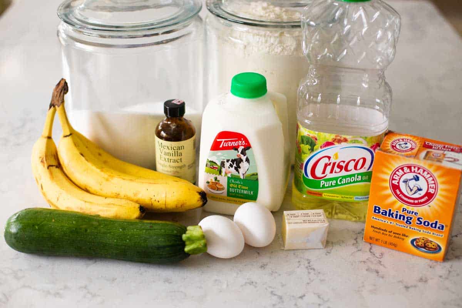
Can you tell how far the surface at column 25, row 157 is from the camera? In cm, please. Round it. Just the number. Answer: 114
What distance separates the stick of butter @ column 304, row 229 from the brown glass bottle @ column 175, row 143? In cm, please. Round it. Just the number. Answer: 20
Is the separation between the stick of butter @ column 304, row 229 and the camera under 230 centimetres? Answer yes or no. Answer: yes
